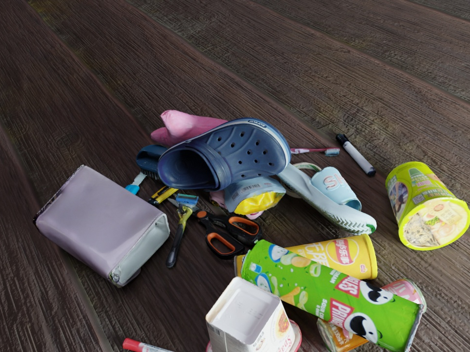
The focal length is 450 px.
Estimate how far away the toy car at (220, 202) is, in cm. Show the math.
Edge pixels: (209, 192), (258, 217)
Real size across the line of sight ≈ 10.3 cm
Size in the image = √((258 - 209)² + (217 - 192)²) = 55 px
Distance = focal length · real size / size in the image = 450 · 10.3 / 55 = 84.3 cm
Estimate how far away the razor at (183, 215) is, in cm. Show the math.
Edge pixels: (183, 193), (172, 267)
Real size across the line of sight ≈ 13.6 cm
Size in the image = √((183 - 172)² + (267 - 193)²) = 75 px
Distance = focal length · real size / size in the image = 450 · 13.6 / 75 = 81.6 cm
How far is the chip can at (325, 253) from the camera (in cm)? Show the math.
Edge pixels: (234, 258), (376, 258)
Real size across the line of sight ≈ 22.4 cm
Size in the image = 376 - 234 = 142 px
Distance = focal length · real size / size in the image = 450 · 22.4 / 142 = 71.0 cm
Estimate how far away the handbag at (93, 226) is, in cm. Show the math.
Edge pixels: (57, 191), (150, 257)
Real size across the line of sight ≈ 20.4 cm
Size in the image = √((150 - 57)² + (257 - 191)²) = 114 px
Distance = focal length · real size / size in the image = 450 · 20.4 / 114 = 80.5 cm
